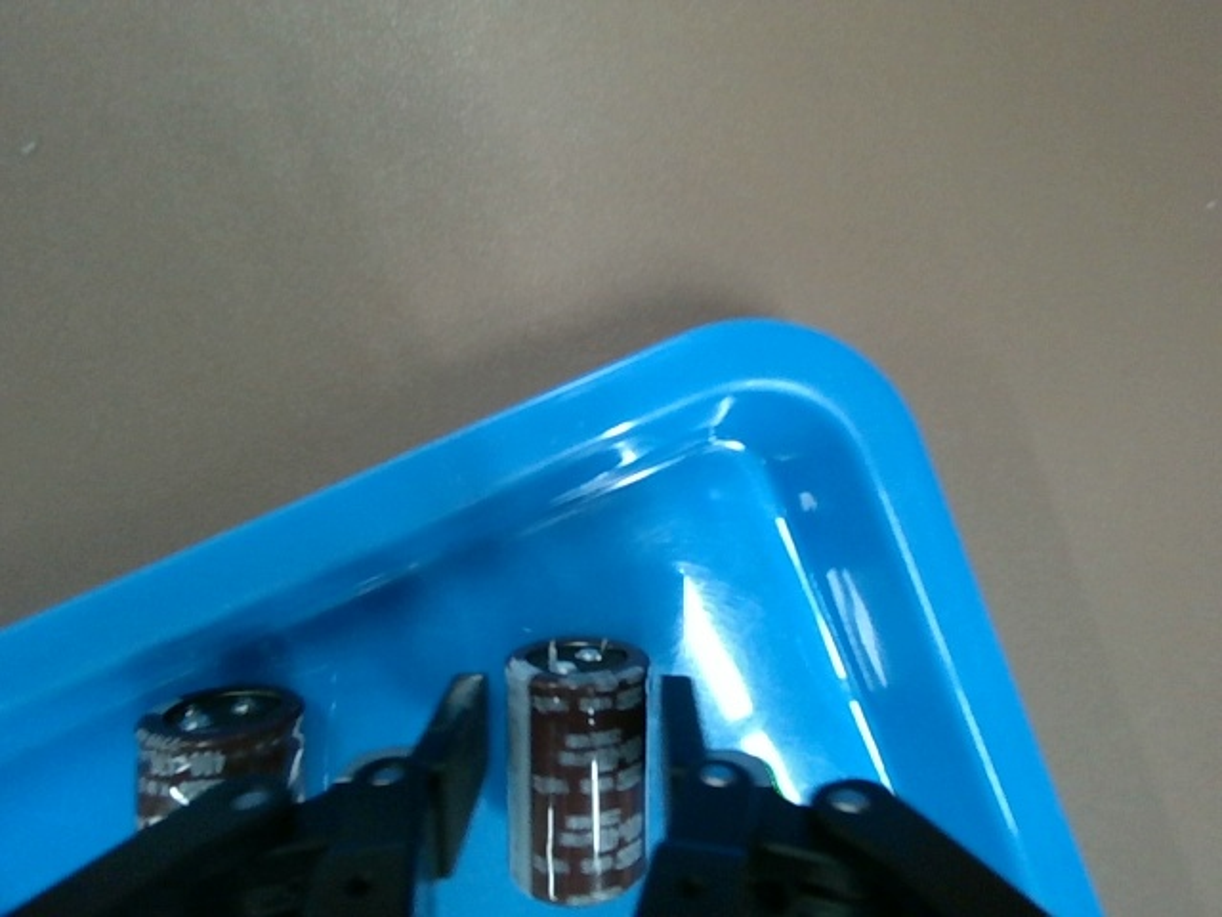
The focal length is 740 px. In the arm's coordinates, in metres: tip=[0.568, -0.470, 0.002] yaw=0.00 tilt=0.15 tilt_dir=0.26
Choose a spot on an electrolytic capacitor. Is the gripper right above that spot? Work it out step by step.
Electrolytic capacitor: at (577, 795)
Going straight down, the gripper lands at: (570, 746)
Gap right in the image ≈ -0.001 m
Gap up in the image ≈ 0.003 m
Image right, in the arm's axes = (cos(yaw), sin(yaw)) = (cos(0.00), sin(0.00)) = (1.000, 0.000)
Image up, in the arm's axes = (-sin(yaw), cos(yaw)) = (0.000, 1.000)
Move = gap right × image right + gap up × image up = -0.001 × (1.000, 0.000) + 0.003 × (0.000, 1.000) = (-0.001, 0.003) m
New position = tip + move = (0.568, -0.470) + (-0.001, 0.003) = (0.567, -0.467) m
Length of the move = √((-0.001)² + 0.003²) = 0.003 m
Lined up (within 0.02 m)? 0.003 < 0.02, so yes
